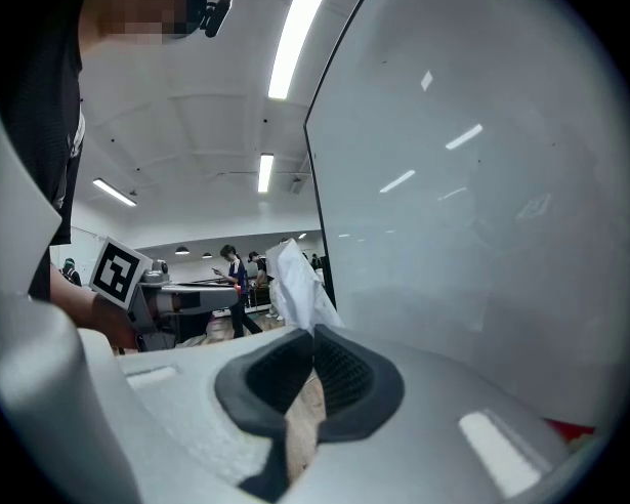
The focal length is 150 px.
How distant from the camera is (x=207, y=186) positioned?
3.439 meters

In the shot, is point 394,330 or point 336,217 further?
point 336,217

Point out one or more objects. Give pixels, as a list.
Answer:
- paper [295,284]

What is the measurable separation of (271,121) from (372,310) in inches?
129.43

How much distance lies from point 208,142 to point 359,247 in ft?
11.910

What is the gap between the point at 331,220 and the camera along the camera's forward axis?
0.468 metres

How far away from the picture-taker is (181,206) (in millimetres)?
3197

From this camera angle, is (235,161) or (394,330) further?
(235,161)

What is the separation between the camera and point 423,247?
19.3cm

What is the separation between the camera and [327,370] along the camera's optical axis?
0.289 ft

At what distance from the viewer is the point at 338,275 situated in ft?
1.523

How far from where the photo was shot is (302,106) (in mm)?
2032

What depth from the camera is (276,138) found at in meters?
2.637

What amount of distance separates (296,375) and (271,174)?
4148 millimetres

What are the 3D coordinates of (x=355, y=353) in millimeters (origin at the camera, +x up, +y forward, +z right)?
(-53, 70, 21)

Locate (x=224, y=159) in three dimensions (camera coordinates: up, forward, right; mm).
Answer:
(2030, 2802, -1988)

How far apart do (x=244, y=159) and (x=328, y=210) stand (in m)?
3.538

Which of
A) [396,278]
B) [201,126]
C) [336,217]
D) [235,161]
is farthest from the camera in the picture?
[235,161]
